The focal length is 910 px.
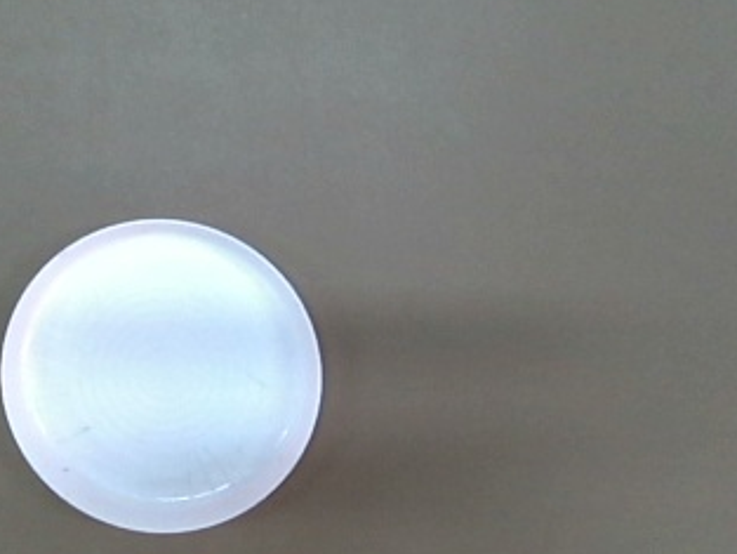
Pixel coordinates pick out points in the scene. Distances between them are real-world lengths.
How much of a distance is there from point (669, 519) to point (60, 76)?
450mm

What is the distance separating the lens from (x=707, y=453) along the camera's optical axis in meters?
0.57

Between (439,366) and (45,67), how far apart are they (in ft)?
0.94

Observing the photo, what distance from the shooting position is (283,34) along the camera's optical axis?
1.702 feet

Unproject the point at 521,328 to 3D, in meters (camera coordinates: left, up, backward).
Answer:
(-0.089, -0.031, -0.553)

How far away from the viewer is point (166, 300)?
0.52m

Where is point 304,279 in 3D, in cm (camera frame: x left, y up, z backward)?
(3.8, -0.2, -53.4)

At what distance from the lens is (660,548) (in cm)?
57.7

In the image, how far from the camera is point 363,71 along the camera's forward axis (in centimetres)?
52.6

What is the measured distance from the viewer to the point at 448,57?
20.91 inches

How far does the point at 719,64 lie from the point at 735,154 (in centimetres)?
5.1

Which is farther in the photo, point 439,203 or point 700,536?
point 700,536

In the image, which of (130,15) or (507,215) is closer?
(130,15)

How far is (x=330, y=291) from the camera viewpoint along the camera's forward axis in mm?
537

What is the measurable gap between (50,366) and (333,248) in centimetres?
18.0

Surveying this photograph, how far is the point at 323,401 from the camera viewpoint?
543mm

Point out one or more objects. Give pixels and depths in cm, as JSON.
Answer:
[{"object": "empty pale pink plate", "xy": [158, 376], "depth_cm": 52.8}]
